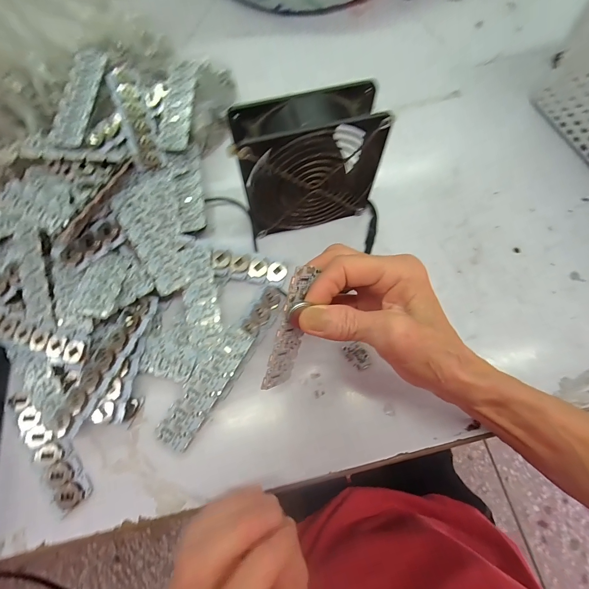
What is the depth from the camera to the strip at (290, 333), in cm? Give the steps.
Edges: (308, 265), (274, 387)
Actual size parallel to the image plane ≈ 8.5 cm
Size in pixels = √((308 − 274)² + (387 − 265)²) = 127 px
Focal length ≈ 310 px
Distance = focal length × actual size / size in pixels = 310 × 8.5 / 127 = 20.7 cm
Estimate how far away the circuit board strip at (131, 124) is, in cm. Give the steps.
Edges: (118, 66), (152, 169)
Actual size parallel to the image plane ≈ 10.9 cm
Size in pixels = √((152 − 118)² + (169 − 66)²) = 108 px
Distance = focal length × actual size / size in pixels = 310 × 10.9 / 108 = 31.3 cm
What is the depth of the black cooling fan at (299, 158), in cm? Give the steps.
Edges: (234, 154), (392, 123)
Actual size parallel to the image plane ≈ 14.4 cm
Size in pixels = √((392 − 234)² + (154 − 123)²) = 161 px
Distance = focal length × actual size / size in pixels = 310 × 14.4 / 161 = 27.7 cm
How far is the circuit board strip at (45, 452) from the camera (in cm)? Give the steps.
Edges: (21, 393), (77, 506)
Actual size parallel to the image plane ≈ 10.1 cm
Size in pixels = √((77 − 21)² + (506 − 393)²) = 126 px
Distance = focal length × actual size / size in pixels = 310 × 10.1 / 126 = 24.8 cm
